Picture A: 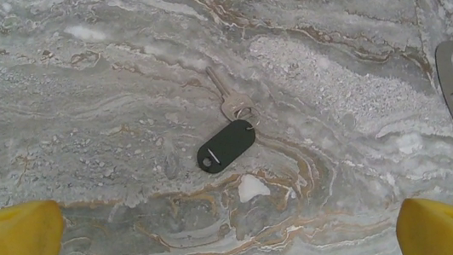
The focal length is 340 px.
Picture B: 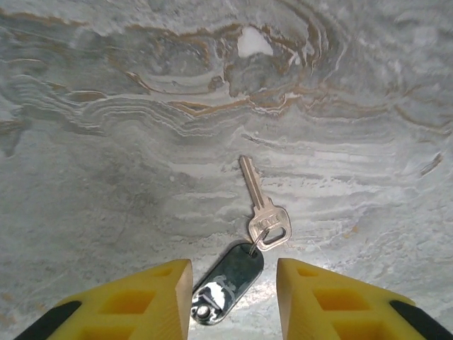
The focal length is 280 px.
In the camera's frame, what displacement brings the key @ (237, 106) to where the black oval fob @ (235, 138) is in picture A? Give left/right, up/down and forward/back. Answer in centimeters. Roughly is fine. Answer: Left: 0 centimetres, then down: 2 centimetres, then back: 2 centimetres.
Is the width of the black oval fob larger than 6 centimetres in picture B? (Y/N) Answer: N.
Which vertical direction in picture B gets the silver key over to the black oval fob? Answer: Down.
